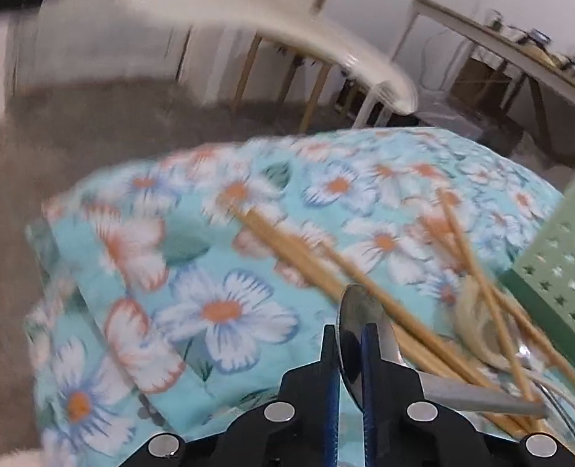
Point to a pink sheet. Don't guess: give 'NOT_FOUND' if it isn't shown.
NOT_FOUND
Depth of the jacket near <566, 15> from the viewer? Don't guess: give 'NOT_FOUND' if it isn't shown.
NOT_FOUND
